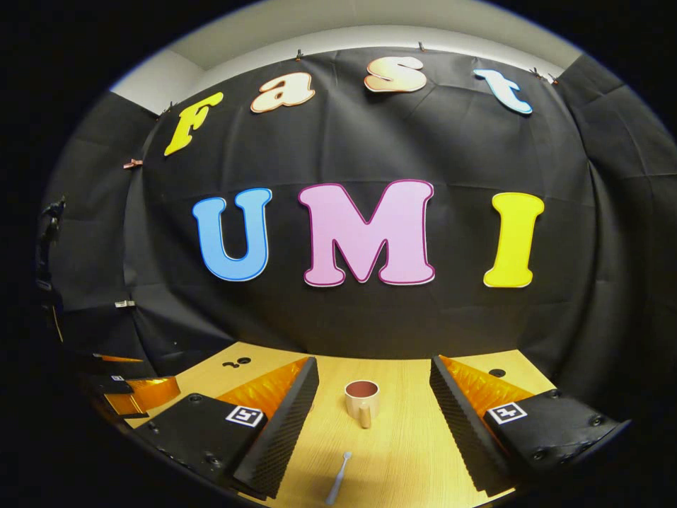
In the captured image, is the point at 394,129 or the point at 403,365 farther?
the point at 403,365

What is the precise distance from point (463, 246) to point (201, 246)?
81.3 centimetres

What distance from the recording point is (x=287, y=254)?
2.085 feet

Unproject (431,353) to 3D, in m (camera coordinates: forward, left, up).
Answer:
(0.623, -0.291, -0.365)

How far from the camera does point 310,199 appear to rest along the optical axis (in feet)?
1.930

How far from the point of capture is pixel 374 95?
0.518 m

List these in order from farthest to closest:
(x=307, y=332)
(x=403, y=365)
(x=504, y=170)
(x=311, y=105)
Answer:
(x=307, y=332), (x=403, y=365), (x=311, y=105), (x=504, y=170)

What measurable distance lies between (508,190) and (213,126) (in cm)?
98.5

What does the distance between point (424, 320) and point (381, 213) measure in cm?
36.8

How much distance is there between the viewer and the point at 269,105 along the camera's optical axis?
1.905 ft

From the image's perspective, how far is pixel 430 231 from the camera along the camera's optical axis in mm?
546

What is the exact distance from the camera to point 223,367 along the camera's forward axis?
25.12 inches

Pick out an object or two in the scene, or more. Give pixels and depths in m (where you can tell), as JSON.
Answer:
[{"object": "cup", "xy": [361, 400], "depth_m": 0.366}, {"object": "slim plastic toothbrush", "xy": [339, 477]}]

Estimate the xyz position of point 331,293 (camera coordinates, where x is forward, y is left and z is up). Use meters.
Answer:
(0.642, 0.022, -0.129)

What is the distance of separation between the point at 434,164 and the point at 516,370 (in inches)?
28.20

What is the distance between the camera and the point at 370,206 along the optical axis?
564 millimetres

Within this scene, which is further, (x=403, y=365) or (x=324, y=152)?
(x=403, y=365)

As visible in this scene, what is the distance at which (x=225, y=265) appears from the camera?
681 millimetres
